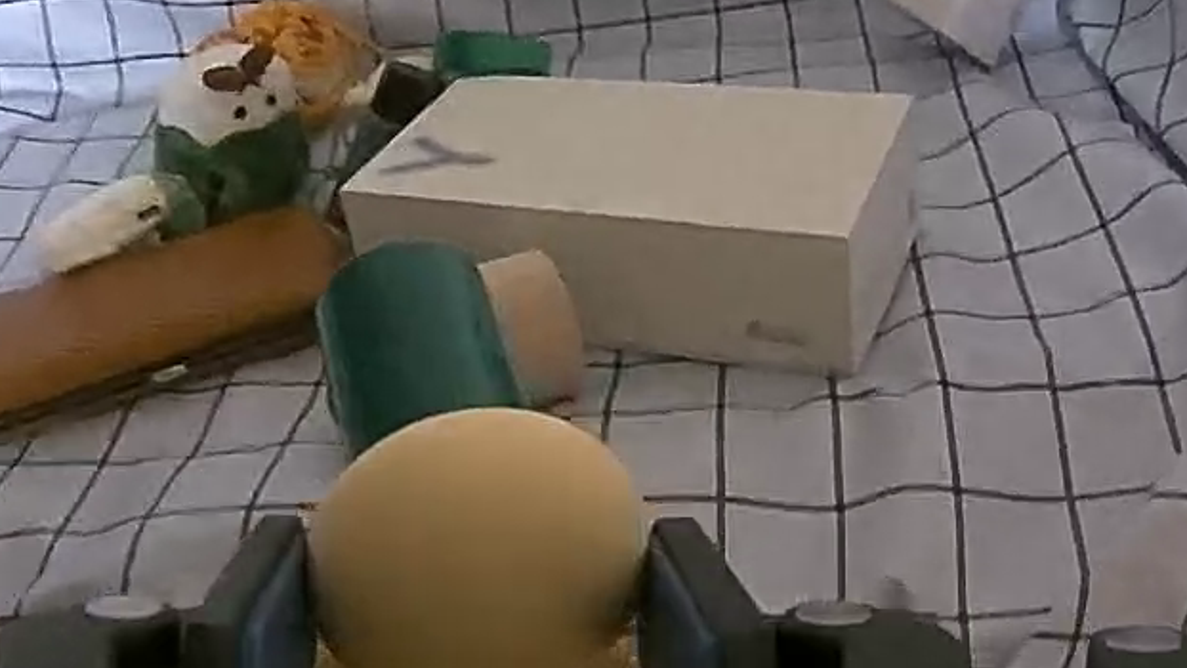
So in this shot, is the beige sponge ball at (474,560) right or left of the white box at (729,224)? Answer: Left
Up or down: where is the white box at (729,224) in the image relative to the beige sponge ball? Answer: Up
Which way does the white box at (729,224) need to move relative to the camera to reach the beige sponge ball, farther or closer? Answer: Closer
